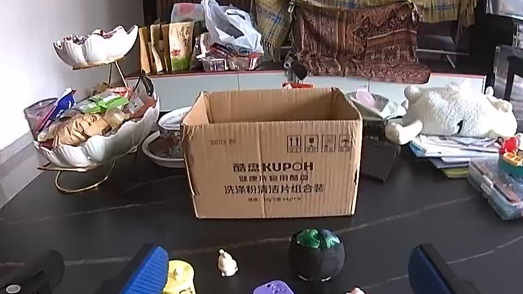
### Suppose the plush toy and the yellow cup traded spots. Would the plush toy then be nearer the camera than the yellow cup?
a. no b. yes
b

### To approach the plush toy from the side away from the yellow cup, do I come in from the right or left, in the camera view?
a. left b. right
b

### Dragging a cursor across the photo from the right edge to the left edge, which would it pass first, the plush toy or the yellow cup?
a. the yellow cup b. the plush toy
b

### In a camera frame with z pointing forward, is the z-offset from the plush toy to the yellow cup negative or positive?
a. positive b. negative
b

